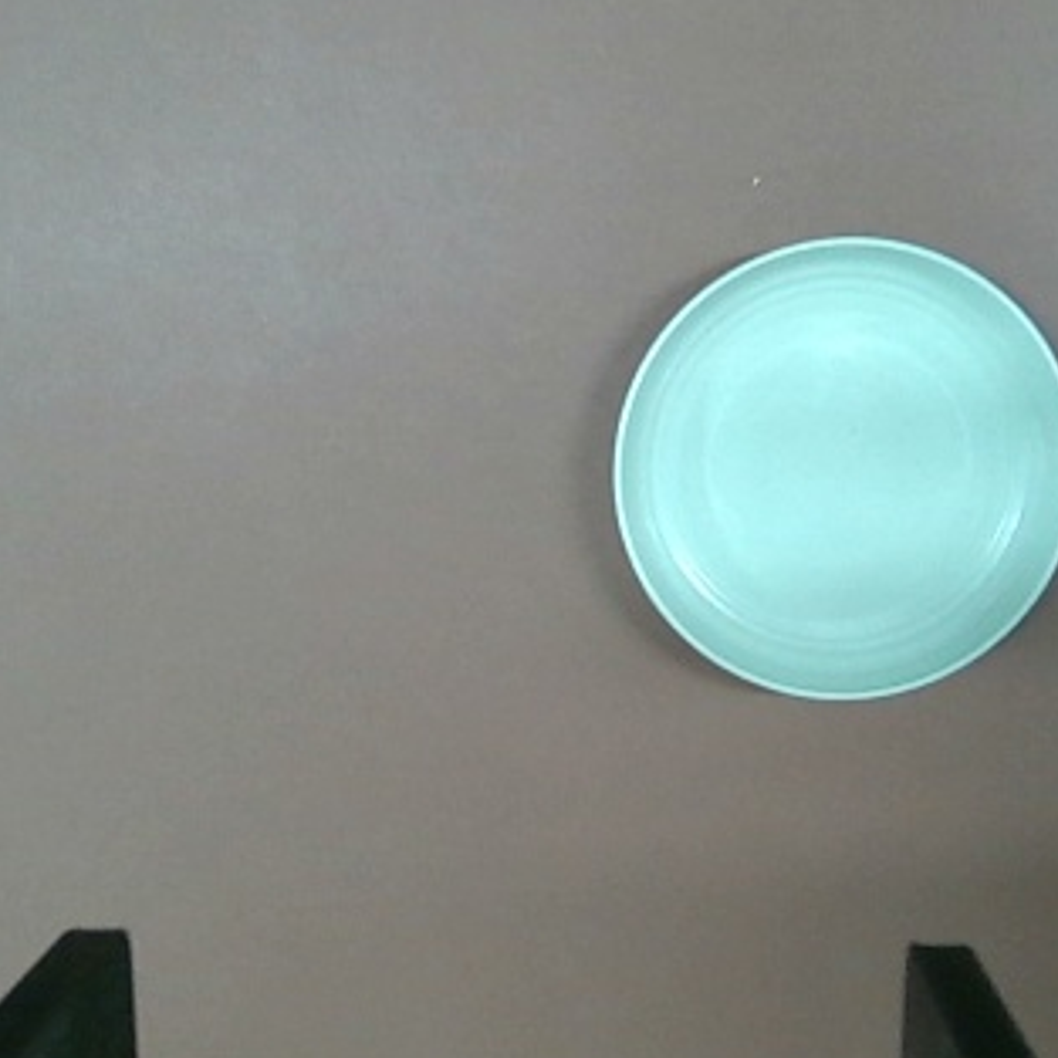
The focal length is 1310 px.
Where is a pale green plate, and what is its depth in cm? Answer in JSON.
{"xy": [850, 430], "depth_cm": 53.7}
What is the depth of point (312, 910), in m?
0.575
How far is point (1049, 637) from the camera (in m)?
0.547
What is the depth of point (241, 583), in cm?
55.7
